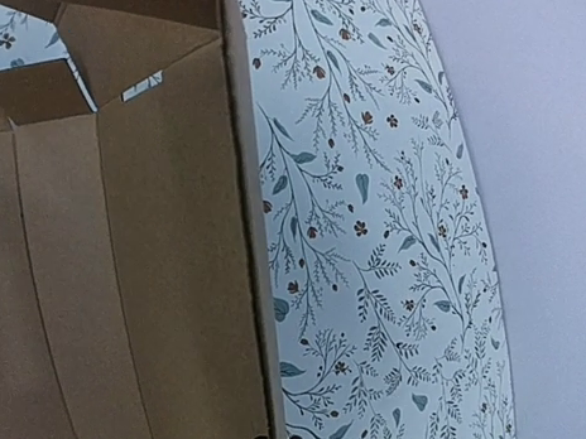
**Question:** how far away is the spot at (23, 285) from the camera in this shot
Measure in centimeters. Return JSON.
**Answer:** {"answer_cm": 25.0}

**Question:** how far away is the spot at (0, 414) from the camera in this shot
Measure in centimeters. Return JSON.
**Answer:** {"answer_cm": 24.1}

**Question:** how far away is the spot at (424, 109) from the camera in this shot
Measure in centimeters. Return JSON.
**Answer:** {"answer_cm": 52.7}

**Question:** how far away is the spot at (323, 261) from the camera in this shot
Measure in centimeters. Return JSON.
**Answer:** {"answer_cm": 41.3}

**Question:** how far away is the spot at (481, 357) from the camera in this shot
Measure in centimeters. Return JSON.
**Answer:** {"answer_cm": 52.7}

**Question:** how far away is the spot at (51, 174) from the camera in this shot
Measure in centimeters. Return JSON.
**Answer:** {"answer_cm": 25.2}

